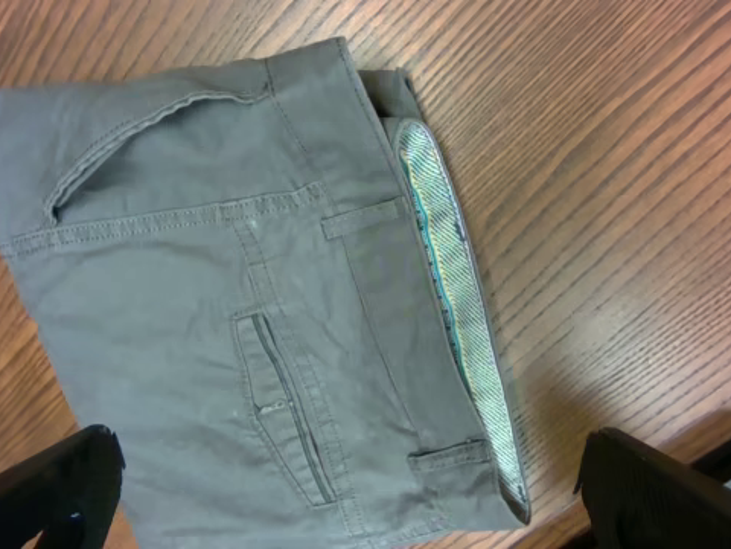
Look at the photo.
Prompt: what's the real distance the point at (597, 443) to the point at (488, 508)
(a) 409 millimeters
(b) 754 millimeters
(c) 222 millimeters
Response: c

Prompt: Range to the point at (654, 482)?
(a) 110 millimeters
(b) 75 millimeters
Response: b

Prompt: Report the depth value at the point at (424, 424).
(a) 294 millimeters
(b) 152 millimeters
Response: a

